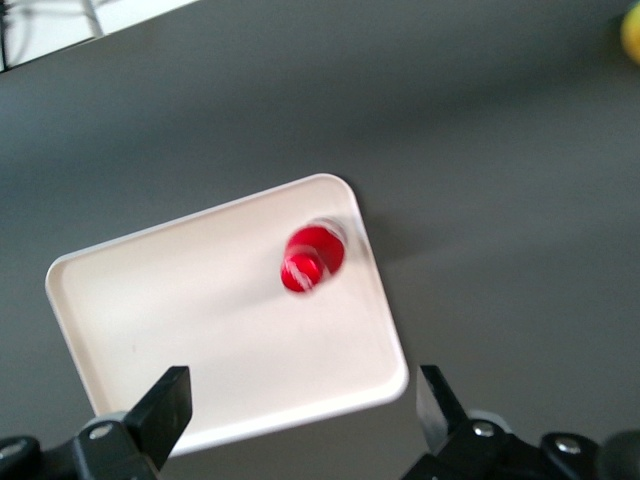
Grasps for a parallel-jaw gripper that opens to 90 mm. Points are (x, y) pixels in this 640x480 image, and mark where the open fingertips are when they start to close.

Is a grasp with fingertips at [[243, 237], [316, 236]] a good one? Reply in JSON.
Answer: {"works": false, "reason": "slips"}

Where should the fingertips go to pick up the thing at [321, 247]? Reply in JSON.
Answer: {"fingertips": [[267, 261], [345, 261]]}

